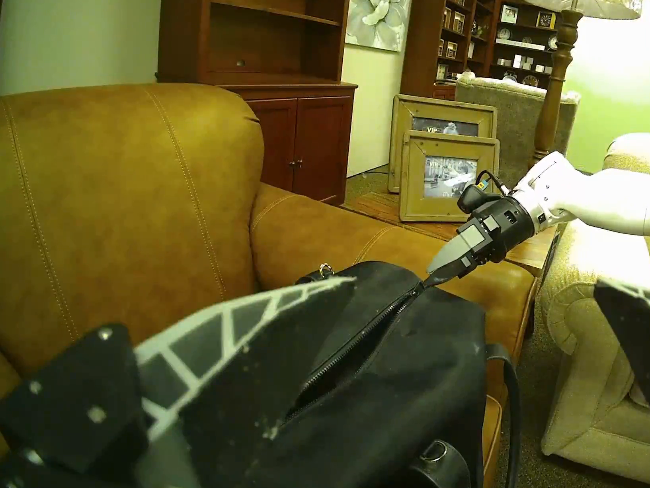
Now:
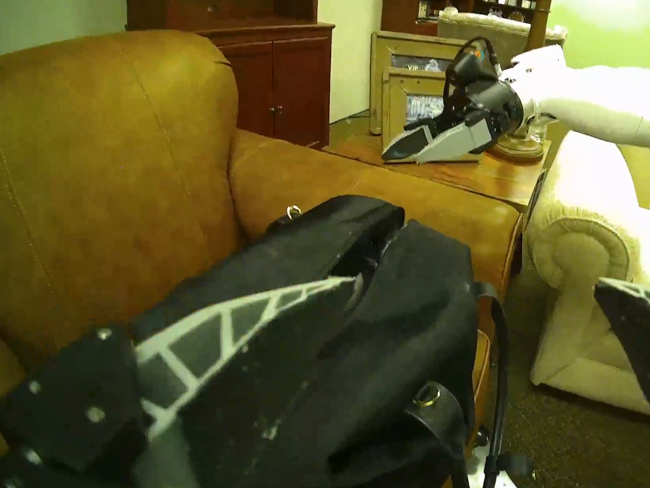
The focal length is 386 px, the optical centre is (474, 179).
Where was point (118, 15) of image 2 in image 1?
[148, 64]
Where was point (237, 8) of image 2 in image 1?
[265, 64]
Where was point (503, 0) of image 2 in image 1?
[518, 64]
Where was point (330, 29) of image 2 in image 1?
[353, 89]
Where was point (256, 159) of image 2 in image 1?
[276, 212]
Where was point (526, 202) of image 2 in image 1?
[539, 266]
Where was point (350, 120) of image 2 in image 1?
[367, 175]
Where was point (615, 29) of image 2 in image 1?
[626, 93]
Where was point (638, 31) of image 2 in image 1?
[649, 95]
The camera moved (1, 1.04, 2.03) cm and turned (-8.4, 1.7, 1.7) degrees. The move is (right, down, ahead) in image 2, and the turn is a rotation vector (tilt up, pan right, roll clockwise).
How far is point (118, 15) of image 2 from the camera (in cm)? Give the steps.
Same point in image 1: (148, 64)
Lens distortion: too large to triangulate
Depth ≈ 129.5 cm
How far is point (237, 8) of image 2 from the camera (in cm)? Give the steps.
Same point in image 1: (265, 64)
Lens distortion: too large to triangulate
Depth ≈ 185.6 cm
